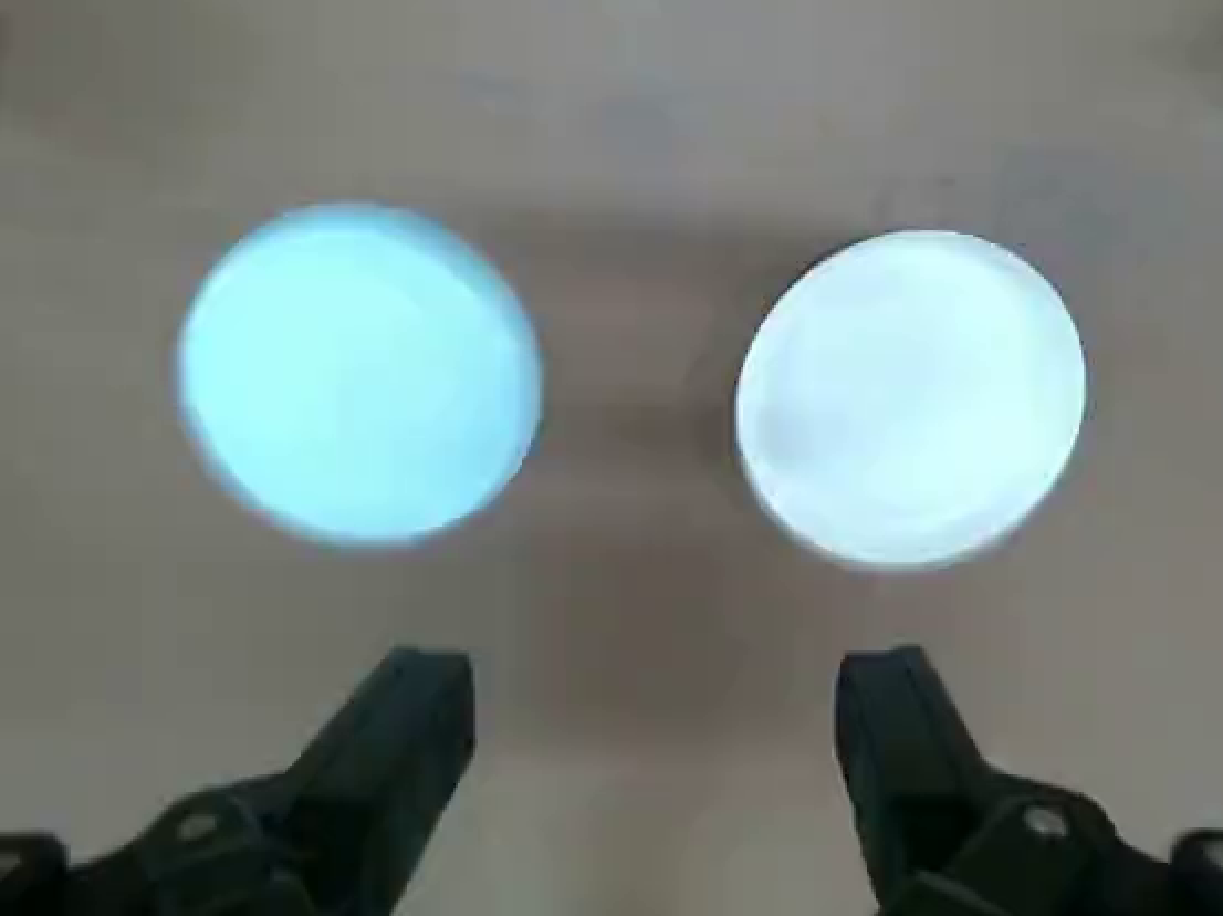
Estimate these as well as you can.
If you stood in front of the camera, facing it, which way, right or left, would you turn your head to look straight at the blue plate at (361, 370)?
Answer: right
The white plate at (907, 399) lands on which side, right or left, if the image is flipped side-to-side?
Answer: left
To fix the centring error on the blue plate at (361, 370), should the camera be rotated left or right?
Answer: left
